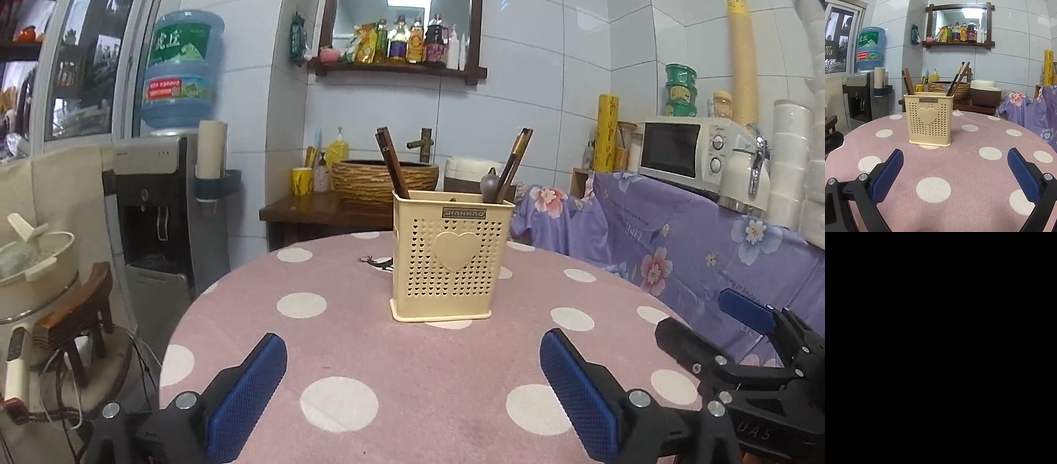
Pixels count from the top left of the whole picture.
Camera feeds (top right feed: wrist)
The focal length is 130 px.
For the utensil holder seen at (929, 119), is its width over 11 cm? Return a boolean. true
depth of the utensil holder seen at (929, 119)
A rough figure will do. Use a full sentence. In this image, the depth of the utensil holder seen at (929, 119) is roughly 37 cm.
